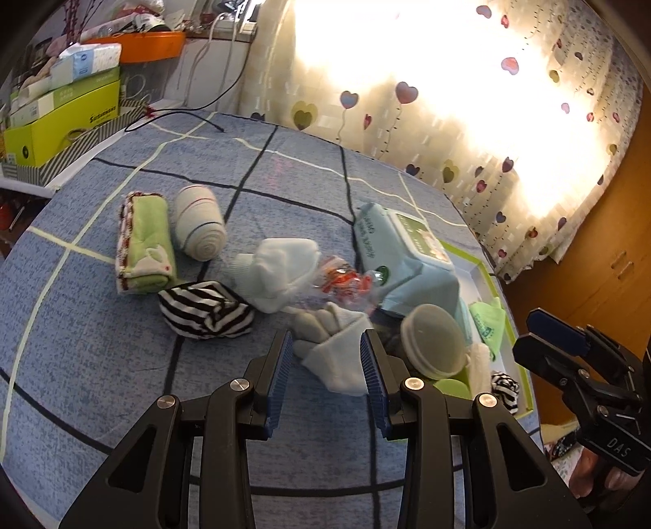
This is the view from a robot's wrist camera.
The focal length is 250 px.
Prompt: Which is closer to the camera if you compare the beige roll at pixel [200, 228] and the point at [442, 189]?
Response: The beige roll at pixel [200, 228]

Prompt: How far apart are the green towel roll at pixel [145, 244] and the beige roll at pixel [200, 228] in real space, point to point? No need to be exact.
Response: Around 0.05 metres

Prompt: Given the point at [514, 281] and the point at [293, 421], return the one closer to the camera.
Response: The point at [293, 421]

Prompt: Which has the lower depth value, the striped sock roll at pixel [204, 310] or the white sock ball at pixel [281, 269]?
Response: The striped sock roll

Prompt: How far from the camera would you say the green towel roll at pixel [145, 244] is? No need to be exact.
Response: Around 0.17 metres

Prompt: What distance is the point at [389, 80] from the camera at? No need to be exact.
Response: Around 0.50 metres

